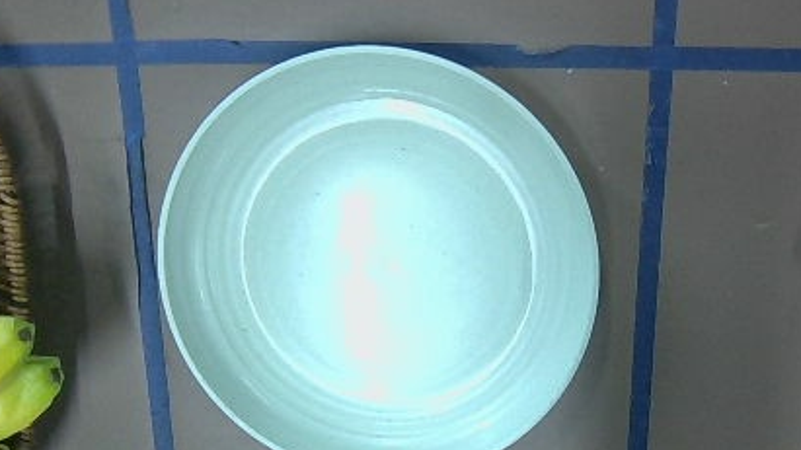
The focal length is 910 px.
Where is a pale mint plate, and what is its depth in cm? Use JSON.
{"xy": [381, 269], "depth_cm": 42.4}
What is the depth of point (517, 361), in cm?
42.9
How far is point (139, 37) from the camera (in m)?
0.403
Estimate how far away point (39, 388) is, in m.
0.383
